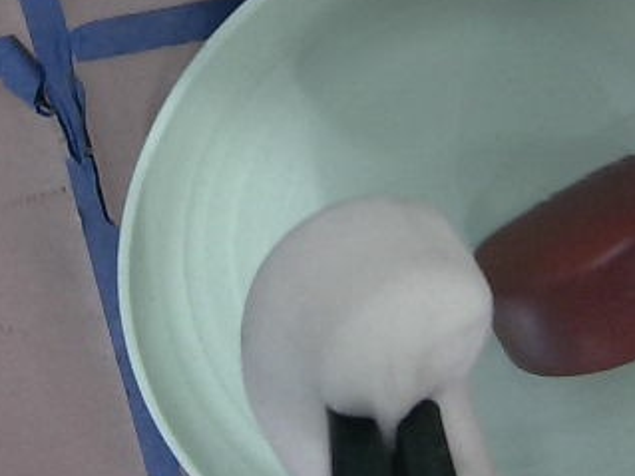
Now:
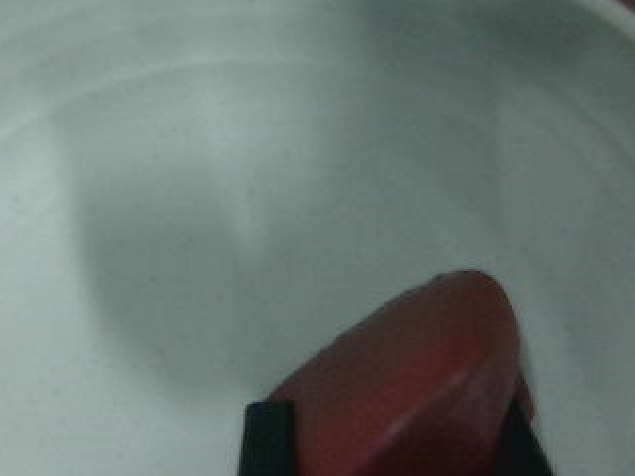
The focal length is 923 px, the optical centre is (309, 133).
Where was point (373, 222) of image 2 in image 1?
[588, 102]
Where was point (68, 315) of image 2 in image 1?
[379, 165]
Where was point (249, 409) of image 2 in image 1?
[507, 224]
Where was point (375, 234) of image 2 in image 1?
[589, 111]
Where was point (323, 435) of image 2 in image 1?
[576, 229]
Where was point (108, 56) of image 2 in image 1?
out of view
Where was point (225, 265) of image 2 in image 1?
[487, 132]
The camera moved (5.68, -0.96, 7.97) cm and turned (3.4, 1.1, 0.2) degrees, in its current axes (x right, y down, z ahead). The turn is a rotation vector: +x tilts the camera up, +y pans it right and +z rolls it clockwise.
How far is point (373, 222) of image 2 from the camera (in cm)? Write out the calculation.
Match in image 1: (588, 102)
Lens distortion: small
Corrected for the turn = (588, 102) rotated by (-3.4, -1.1, -0.2) degrees = (569, 156)
Disparity in x = 569 - 373 = 196 px
Pixels from centre = 569 - 309 = 260 px
Depth = (focal length * move right - pixels from centre * move ahead) / disparity = (923 * 5.68 - 260 * 7.97) / 196 = (5242.64 - 2072.2) / 196 = 3170.44 / 196 = 16.2 cm
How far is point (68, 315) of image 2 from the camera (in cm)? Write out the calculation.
Match in image 1: (379, 165)
Lens distortion: small
Corrected for the turn = (379, 165) rotated by (-3.4, -1.1, -0.2) degrees = (362, 220)
Disparity in x = 362 - 68 = 294 px
Pixels from centre = 362 - 309 = 53 px
Depth = (focal length * move right - pixels from centre * move ahead) / disparity = (923 * 5.68 - 53 * 7.97) / 294 = (5242.64 - 422.41) / 294 = 4820.23 / 294 = 16.4 cm
